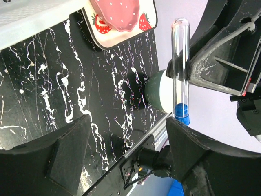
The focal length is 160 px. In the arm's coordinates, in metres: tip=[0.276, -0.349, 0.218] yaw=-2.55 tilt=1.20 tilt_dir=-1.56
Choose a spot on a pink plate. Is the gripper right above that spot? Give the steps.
Pink plate: at (122, 12)
Going straight down, the gripper lands at: (30, 111)
Gap right in the picture ≈ 0.213 m
Gap up in the picture ≈ 0.268 m
Picture right, in the arm's axes = (cos(yaw), sin(yaw)) = (cos(-2.55), sin(-2.55)) = (-0.830, -0.558)
Picture up, in the arm's axes = (-sin(yaw), cos(yaw)) = (0.558, -0.830)
Move = gap right · picture right + gap up · picture up = 0.213 · (-0.830, -0.558) + 0.268 · (0.558, -0.830) = (-0.027, -0.341) m
New position = tip + move = (0.276, -0.349) + (-0.027, -0.341) = (0.249, -0.690) m
Length of the move = √((-0.027)² + (-0.341)²) = 0.342 m
Lined up (within 0.02 m)? 0.342 ≥ 0.02, so no
